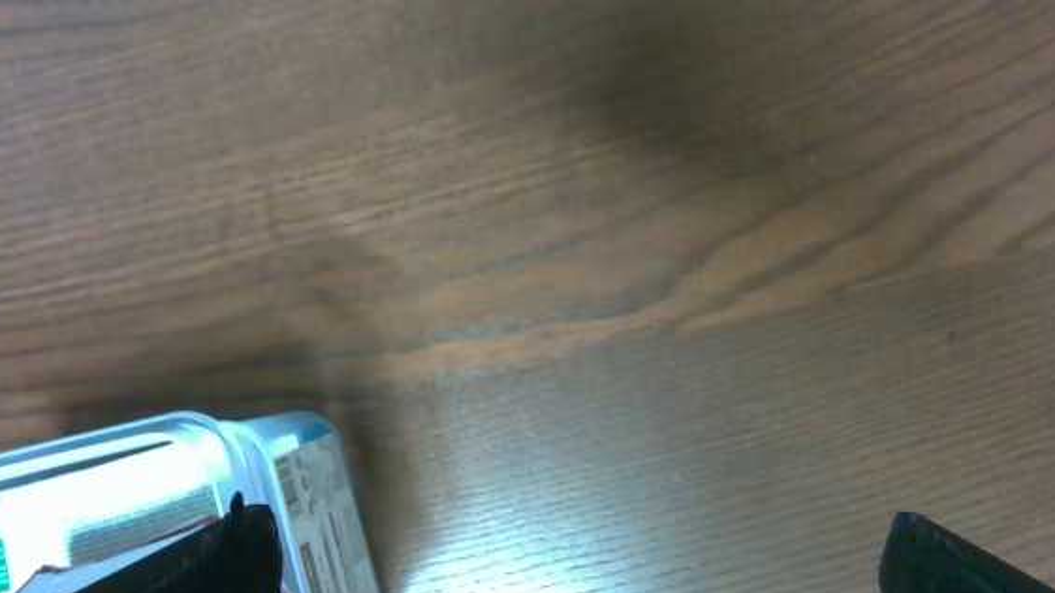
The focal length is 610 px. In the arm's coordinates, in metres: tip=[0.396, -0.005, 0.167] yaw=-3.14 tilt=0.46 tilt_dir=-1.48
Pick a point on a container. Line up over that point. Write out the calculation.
Container: at (89, 492)
Going straight down, the gripper lands at: (598, 428)
Error right in the picture ~ -0.183 m
Error up in the picture ~ -0.020 m
Picture right, in the arm's axes = (cos(yaw), sin(yaw)) = (cos(-3.14), sin(-3.14)) = (-1.000, -0.002)
Picture up, in the arm's axes = (-sin(yaw), cos(yaw)) = (0.002, -1.000)
Move = error right * picture right + error up * picture up = -0.183 * (-1.000, -0.002) + (-0.020) * (0.002, -1.000) = (0.183, 0.020) m
Target = tip + move = (0.396, -0.005) + (0.183, 0.020) = (0.579, 0.015) m
Distance to move = sqrt(0.183**2 + 0.020**2) = 0.184 m
Lined up to begin with (within 0.02 m)? 0.184 >= 0.02, so no
